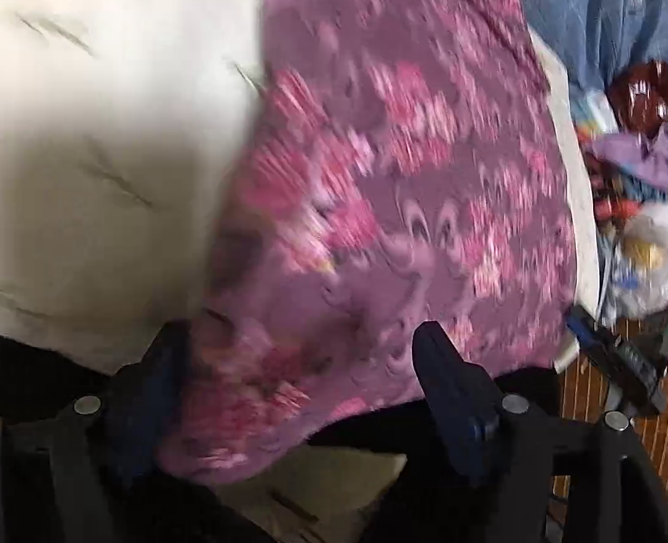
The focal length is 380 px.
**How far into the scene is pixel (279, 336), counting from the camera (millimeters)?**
Approx. 125 millimeters

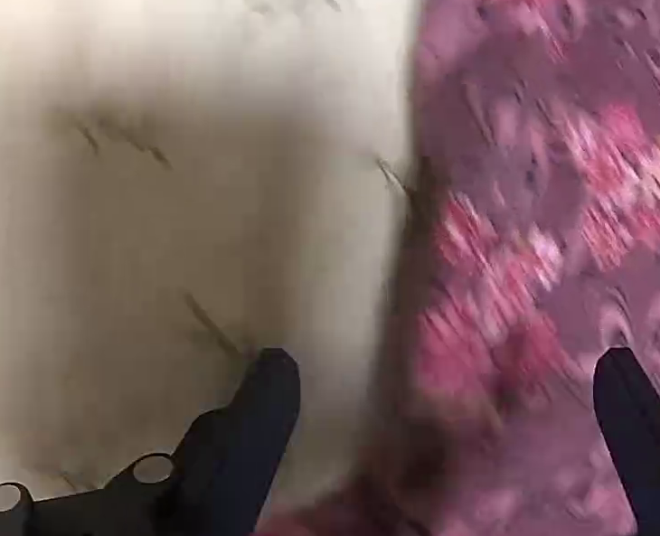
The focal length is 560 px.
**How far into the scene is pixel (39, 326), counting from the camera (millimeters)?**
Approx. 99 millimeters

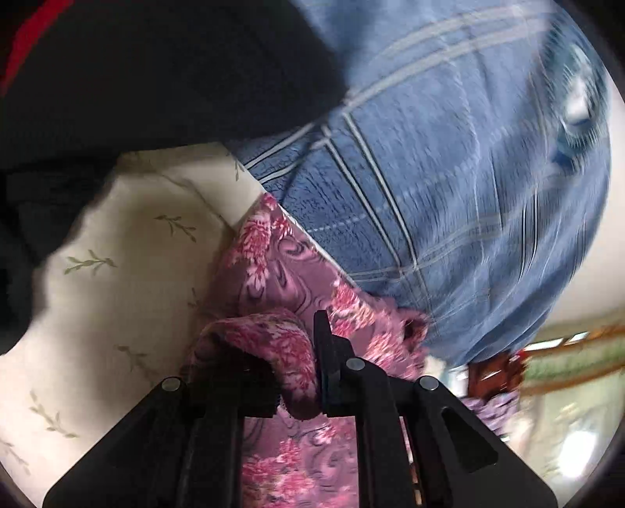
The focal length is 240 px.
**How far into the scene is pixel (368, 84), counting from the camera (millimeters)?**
Approx. 92 millimeters

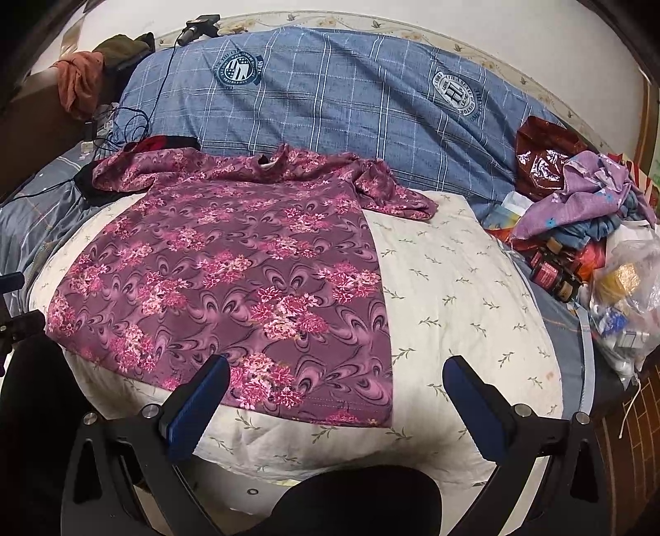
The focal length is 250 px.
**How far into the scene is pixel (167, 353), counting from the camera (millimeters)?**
Approx. 189 millimeters

